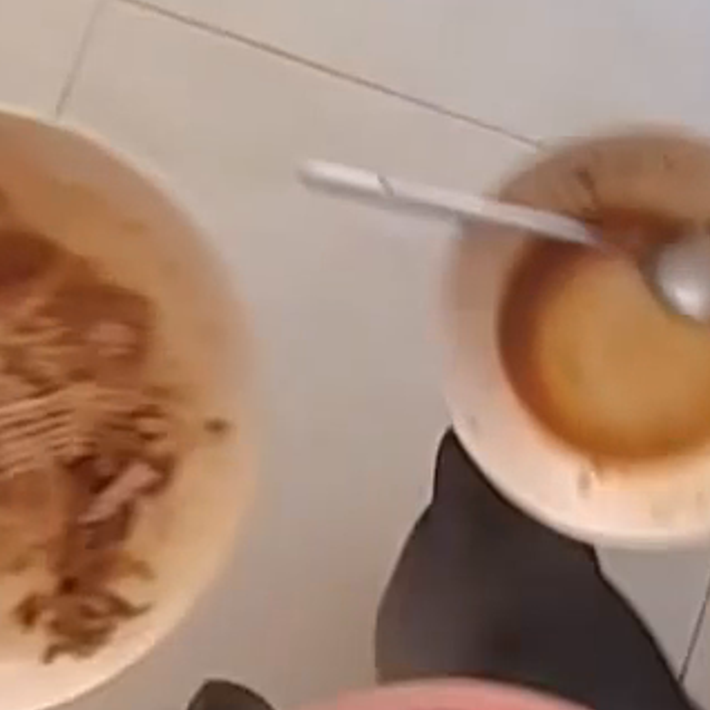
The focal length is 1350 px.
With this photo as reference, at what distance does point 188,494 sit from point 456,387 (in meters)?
0.180

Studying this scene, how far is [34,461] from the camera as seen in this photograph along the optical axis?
396 millimetres

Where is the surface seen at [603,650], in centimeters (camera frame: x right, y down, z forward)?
(14.8, 17.6, 80.5)

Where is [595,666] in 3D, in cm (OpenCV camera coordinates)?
(13.6, 17.6, 76.7)

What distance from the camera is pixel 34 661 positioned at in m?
0.404

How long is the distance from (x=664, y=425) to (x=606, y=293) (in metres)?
0.062

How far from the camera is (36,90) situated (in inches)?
68.53

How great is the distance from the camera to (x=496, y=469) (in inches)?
21.56

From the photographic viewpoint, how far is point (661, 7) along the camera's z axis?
1.623m

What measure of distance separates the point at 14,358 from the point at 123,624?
0.083 metres

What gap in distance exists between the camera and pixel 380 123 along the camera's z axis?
5.658 ft

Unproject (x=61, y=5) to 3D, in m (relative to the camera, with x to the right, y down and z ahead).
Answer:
(-0.373, -0.447, 1.739)

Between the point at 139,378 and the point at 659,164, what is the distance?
26.9 centimetres

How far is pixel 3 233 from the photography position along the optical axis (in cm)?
41.3

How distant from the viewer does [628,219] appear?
22.66 inches

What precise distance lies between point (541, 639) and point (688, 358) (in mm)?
284

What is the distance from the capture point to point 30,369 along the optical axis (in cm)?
39.3
